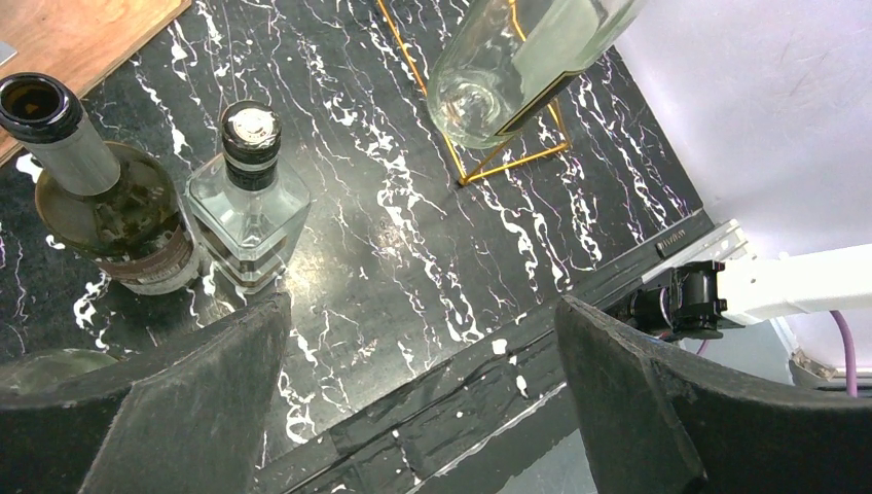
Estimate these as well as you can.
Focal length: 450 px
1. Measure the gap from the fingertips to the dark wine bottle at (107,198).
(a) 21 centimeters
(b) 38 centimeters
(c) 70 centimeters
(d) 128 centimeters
(a) 21 centimeters
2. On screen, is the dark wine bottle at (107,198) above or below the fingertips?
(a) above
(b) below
(a) above
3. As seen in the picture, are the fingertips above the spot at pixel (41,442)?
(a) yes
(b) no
(a) yes
